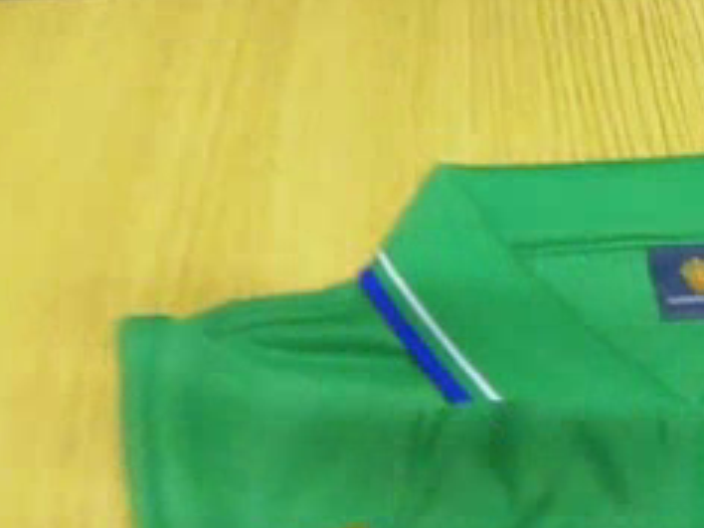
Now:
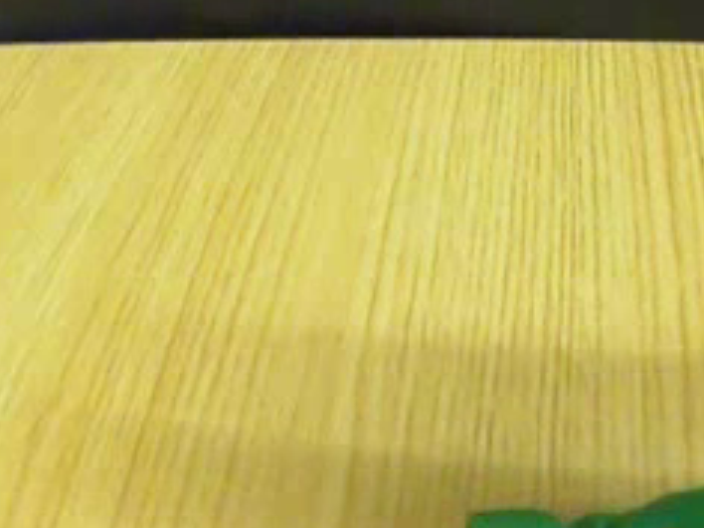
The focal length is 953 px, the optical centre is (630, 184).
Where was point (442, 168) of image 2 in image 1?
[71, 99]
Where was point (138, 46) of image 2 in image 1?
out of view
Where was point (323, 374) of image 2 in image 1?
out of view
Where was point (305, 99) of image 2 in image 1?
out of view
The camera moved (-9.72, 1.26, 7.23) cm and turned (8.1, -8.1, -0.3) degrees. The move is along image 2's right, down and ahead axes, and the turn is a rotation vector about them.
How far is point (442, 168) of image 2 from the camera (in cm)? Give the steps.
Same point in image 1: (71, 99)
Lens distortion: too large to triangulate
Depth ≈ 22.6 cm
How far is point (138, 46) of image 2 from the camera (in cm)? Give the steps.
Same point in image 1: out of view, so can't triangulate
Depth ≈ 25.9 cm
